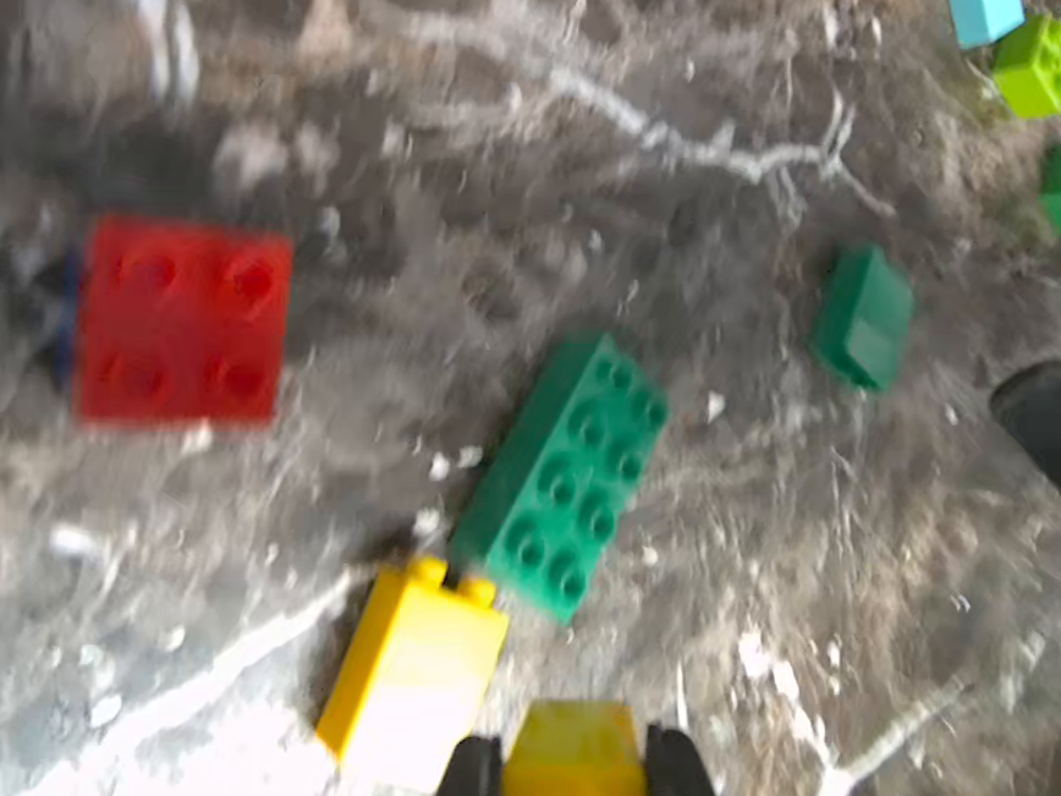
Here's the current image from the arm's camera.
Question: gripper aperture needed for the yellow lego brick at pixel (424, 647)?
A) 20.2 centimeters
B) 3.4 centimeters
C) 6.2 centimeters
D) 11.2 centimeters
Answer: B

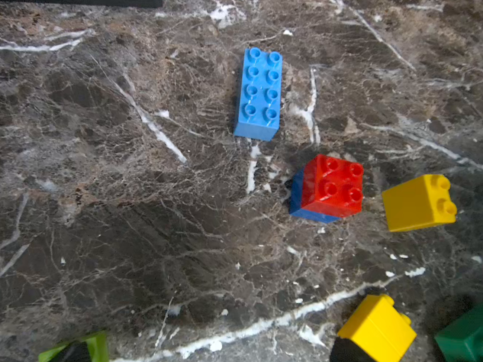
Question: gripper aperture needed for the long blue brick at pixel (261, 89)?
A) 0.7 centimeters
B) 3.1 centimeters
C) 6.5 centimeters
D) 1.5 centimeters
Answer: B

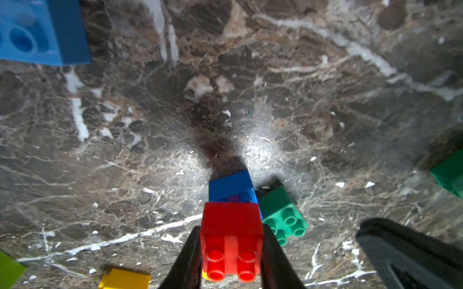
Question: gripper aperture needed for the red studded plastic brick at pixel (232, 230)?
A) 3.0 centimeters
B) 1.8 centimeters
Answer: A

